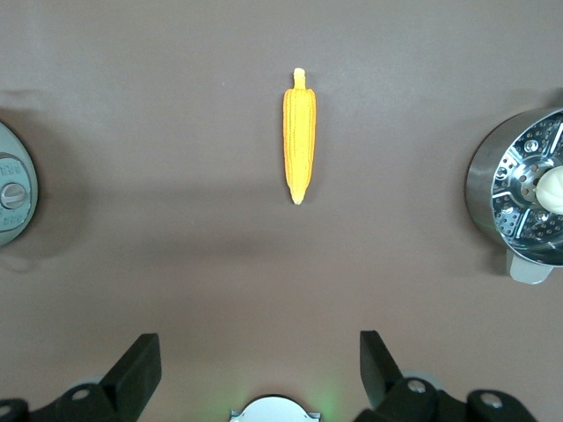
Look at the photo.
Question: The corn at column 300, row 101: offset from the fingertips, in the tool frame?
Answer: Right 3.9 centimeters / up 18.1 centimeters / forward 35.4 centimeters

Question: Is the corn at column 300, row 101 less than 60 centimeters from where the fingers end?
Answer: Yes

